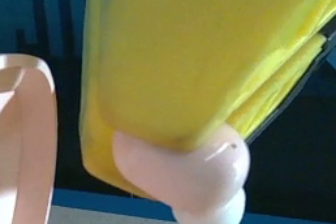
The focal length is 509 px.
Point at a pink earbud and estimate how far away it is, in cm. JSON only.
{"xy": [188, 185], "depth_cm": 7.7}
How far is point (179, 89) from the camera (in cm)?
6.9
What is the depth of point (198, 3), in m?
0.07
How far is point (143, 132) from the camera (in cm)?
7.3
